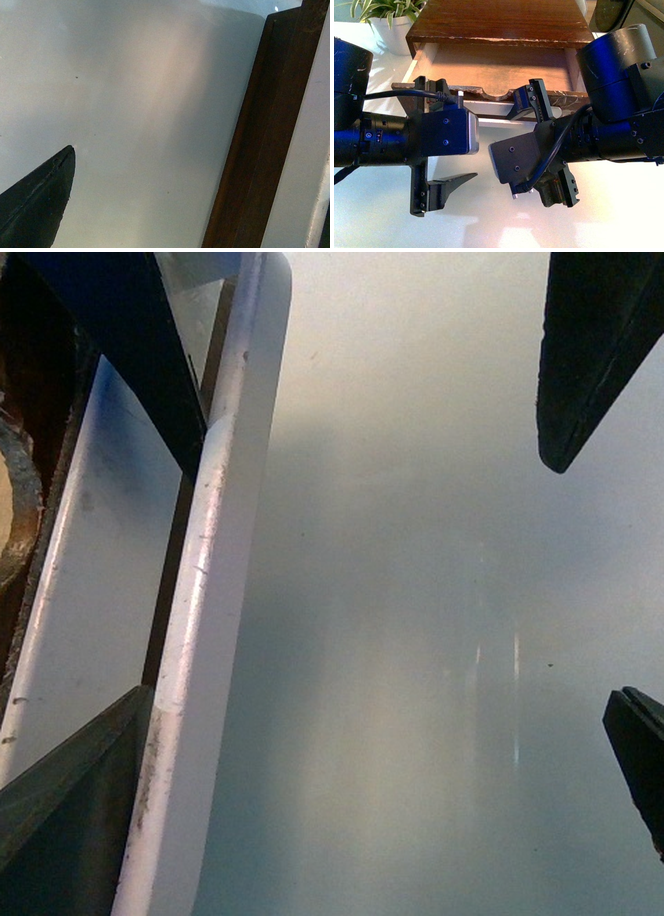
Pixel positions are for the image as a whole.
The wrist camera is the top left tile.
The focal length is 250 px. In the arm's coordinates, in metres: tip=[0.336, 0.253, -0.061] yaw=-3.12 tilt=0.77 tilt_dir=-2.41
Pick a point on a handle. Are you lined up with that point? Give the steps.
Handle: at (329, 135)
Where the gripper would land if it went straight down: (77, 120)
Error right in the picture ≈ 0.027 m
Error up in the picture ≈ 0.013 m, ignoring height (the point only appears below the landing spot because of the viewpoint)
Picture right, in the arm's axes = (cos(yaw), sin(yaw)) = (cos(-3.12), sin(-3.12)) = (-1.000, -0.022)
Picture up, in the arm's axes = (-sin(yaw), cos(yaw)) = (0.022, -1.000)
Move = error right × picture right + error up × picture up = 0.027 × (-1.000, -0.022) + 0.013 × (0.022, -1.000) = (-0.027, -0.014) m
New position = tip + move = (0.336, 0.253) + (-0.027, -0.014) = (0.309, 0.239) m
Length of the move = √((-0.027)² + (-0.014)²) = 0.030 m
Lined up (within 0.02 m)? 0.030 ≥ 0.02, so no
